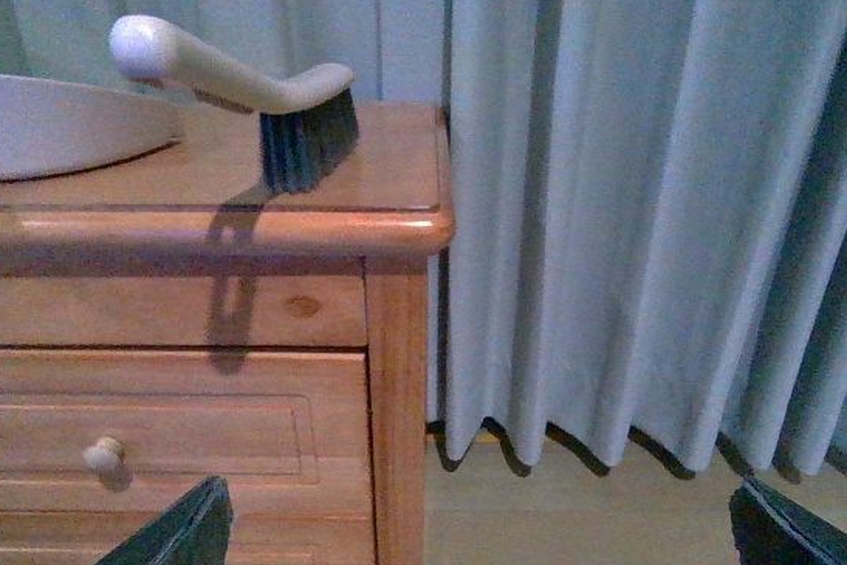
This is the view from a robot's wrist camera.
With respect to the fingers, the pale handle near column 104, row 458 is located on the left.
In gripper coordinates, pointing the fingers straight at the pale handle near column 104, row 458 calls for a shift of 9.3 in to the left and 8.1 in down.
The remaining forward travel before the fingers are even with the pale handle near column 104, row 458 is 10.3 in.
